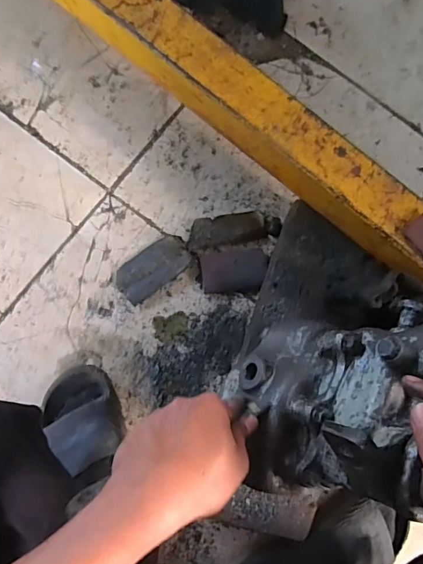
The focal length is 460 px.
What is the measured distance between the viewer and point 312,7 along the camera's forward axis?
0.777 meters

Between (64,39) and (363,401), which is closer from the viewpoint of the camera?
(363,401)

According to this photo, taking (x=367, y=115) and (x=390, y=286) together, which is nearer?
(x=390, y=286)

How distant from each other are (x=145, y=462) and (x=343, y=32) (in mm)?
752

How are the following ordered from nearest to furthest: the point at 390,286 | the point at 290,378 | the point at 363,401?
the point at 363,401 < the point at 290,378 < the point at 390,286

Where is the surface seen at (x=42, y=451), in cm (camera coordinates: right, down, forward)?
(-17.5, 17.6, 46.9)

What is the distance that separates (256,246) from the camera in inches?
28.37

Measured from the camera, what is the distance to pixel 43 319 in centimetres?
67.4

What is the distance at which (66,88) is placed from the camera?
73.1cm

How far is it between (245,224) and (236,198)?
45 mm

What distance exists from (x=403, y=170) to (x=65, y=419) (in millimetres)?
636

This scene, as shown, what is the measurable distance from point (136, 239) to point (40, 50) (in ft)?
1.057

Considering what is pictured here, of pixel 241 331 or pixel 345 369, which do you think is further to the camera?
pixel 241 331

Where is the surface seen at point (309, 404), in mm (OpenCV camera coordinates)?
(90, 113, 414)

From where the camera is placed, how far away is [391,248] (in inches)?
22.62

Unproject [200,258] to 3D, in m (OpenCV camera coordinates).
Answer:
(-0.017, -0.034, 0.700)

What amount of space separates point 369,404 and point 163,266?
382 mm

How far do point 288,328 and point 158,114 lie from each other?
0.420m

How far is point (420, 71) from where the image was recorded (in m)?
0.776

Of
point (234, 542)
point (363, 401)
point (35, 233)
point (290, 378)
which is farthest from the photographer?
point (35, 233)

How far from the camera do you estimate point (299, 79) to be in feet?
2.500

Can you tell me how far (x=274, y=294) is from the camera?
2.116 feet

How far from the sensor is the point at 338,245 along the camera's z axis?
65.8cm
